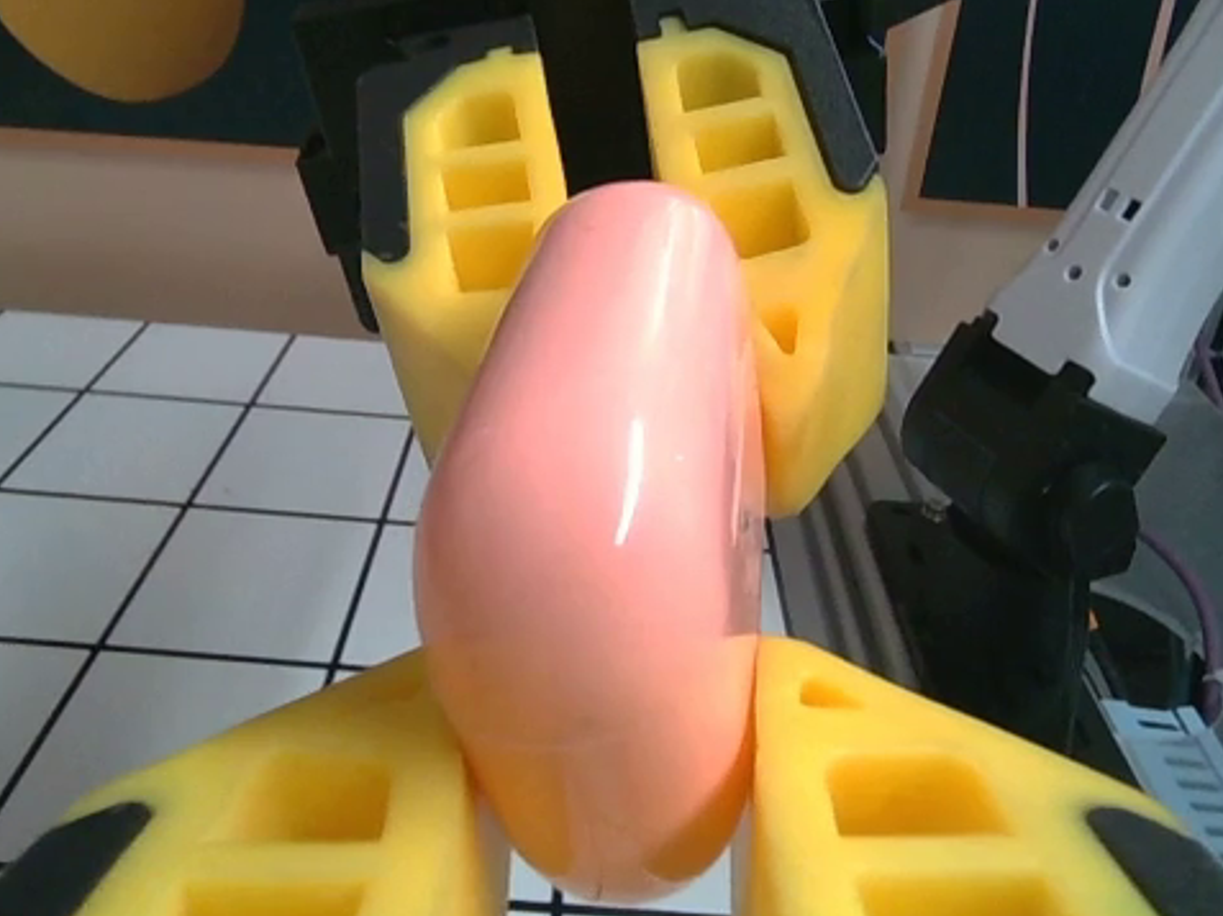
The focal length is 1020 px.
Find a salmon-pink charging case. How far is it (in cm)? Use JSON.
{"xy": [588, 542], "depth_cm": 6.0}
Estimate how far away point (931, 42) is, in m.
0.654
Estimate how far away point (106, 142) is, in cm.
70.1
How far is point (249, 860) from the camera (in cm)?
5.8
